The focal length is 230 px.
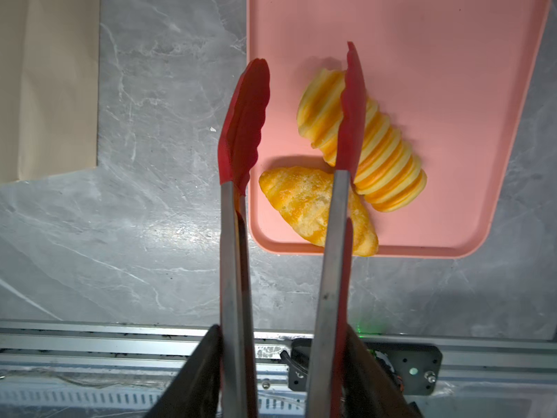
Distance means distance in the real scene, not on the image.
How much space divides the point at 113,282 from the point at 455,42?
44.6 cm

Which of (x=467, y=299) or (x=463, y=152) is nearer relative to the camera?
(x=463, y=152)

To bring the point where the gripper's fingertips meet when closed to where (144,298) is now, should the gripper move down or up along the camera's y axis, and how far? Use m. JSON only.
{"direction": "down", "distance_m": 0.057}

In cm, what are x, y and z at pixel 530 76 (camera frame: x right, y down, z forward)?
(23.9, -11.9, 21.6)

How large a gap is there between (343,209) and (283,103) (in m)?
0.172

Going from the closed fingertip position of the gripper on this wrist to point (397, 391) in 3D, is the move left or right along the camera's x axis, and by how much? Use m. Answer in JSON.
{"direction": "right", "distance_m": 0.032}

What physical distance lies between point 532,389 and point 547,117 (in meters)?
0.354

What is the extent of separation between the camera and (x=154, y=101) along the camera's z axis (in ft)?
0.772

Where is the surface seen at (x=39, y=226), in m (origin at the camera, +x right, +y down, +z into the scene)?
(-0.275, 0.019, 0.272)

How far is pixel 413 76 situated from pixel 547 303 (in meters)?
0.327

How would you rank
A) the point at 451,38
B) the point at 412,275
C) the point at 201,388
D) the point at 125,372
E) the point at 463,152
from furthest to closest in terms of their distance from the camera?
the point at 125,372, the point at 412,275, the point at 463,152, the point at 451,38, the point at 201,388

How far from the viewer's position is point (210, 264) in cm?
28.5

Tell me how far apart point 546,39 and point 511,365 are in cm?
37.7

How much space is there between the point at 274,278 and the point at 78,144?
0.791ft

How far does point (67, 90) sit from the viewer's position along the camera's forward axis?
7.83 inches

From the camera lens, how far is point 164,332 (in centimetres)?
31.0

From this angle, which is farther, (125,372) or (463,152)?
(125,372)

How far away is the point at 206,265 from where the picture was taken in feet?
0.937

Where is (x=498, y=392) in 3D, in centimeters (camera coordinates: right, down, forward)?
(31.1, 24.3, 33.5)

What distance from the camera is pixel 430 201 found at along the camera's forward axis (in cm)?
26.1

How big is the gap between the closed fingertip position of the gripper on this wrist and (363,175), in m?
0.163

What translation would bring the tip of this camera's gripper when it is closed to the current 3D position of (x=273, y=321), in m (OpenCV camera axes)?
(-0.005, 0.088, 0.211)

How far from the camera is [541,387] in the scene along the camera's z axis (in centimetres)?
33.5

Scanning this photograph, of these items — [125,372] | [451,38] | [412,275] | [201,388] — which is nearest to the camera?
[201,388]

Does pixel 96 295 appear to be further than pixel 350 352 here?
Yes

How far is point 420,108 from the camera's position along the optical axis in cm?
23.4

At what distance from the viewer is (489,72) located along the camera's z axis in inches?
8.84
